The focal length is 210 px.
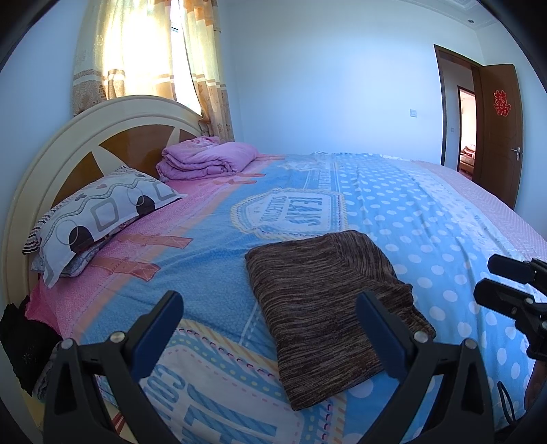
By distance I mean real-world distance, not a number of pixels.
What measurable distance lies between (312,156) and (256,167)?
44.5 centimetres

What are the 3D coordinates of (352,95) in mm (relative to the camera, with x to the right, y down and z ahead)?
(924, -1479, 1761)

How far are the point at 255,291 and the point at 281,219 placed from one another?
26.8 cm

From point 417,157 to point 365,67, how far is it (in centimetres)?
117.7

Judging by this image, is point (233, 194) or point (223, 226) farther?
point (233, 194)

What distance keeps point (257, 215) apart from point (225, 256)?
19.0 cm

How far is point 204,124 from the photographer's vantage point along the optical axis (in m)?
1.366

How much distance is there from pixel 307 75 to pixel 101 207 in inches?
90.54

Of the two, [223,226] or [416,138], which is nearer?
[223,226]

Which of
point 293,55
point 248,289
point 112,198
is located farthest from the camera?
point 293,55

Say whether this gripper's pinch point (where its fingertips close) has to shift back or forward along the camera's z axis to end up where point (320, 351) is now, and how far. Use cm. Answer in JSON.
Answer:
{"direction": "forward", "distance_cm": 6.5}

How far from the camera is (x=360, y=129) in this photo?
1918mm

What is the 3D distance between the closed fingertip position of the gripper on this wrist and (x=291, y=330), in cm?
11.0

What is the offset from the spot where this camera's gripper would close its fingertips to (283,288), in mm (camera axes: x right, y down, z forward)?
(22, 37, 132)

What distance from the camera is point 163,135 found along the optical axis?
102.9 centimetres

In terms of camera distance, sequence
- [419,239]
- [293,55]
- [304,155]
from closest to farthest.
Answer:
[419,239], [304,155], [293,55]

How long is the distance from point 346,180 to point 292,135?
1.649 metres

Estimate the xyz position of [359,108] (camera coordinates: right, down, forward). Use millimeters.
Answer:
(998, -1344, 1812)

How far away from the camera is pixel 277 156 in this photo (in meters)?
1.329

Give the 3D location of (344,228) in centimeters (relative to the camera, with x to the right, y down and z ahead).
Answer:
(17.8, -1.0, 45.9)

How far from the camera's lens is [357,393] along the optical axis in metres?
0.160

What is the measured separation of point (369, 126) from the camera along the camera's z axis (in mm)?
1870

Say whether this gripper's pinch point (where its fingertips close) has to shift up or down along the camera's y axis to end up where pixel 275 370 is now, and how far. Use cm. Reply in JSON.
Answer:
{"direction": "down", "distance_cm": 11.9}

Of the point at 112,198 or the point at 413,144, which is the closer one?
the point at 112,198

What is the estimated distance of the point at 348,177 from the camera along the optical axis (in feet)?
2.627

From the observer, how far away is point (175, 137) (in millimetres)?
1127

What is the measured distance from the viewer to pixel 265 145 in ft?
7.530
